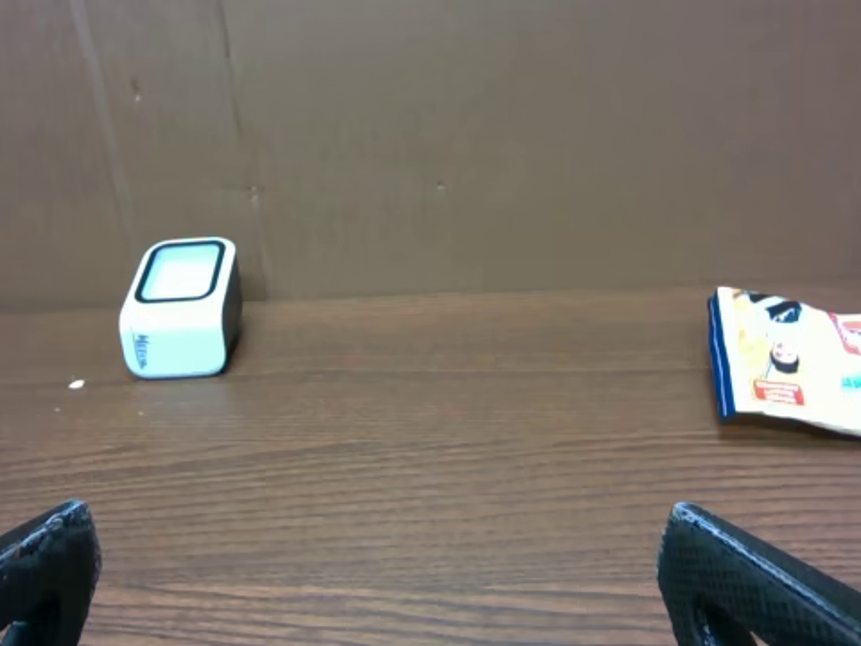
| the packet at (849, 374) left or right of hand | Right |
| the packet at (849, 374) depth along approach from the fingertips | 25.7 cm |
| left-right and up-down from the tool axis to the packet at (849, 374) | Right by 30.7 cm, then down by 11.6 cm |
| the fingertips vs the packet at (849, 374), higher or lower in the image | Lower |
